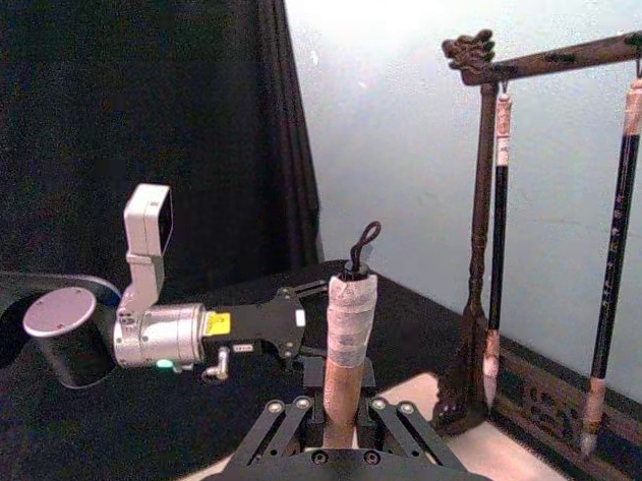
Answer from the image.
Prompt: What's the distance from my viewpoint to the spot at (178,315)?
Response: 37.0cm

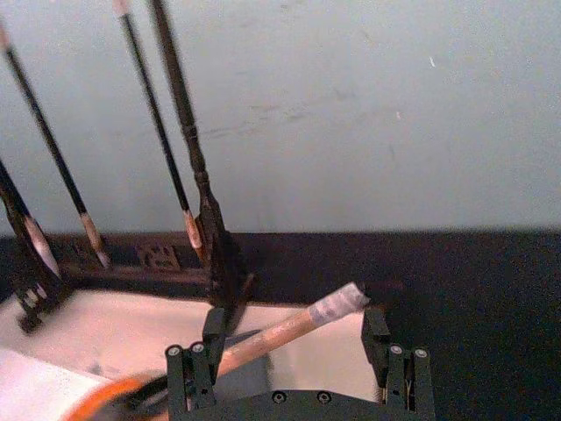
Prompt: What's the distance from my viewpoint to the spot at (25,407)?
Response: 30.9cm

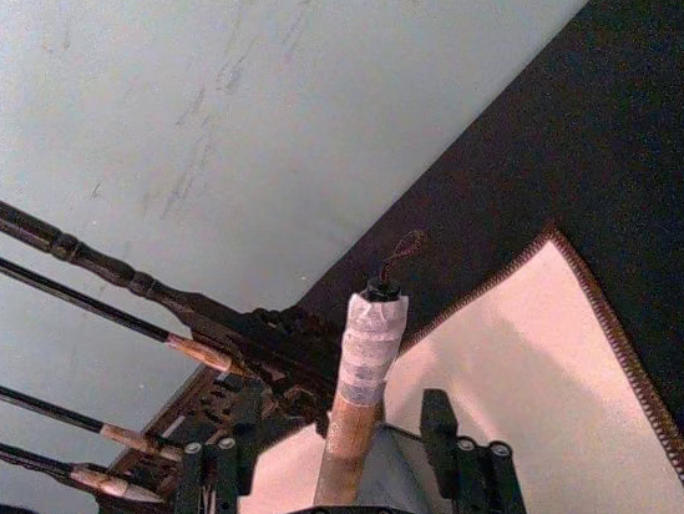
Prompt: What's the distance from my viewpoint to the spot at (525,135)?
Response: 31.2cm

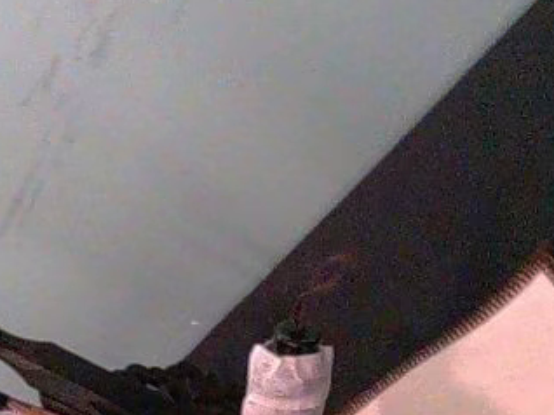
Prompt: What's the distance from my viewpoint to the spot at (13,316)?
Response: 47.7cm

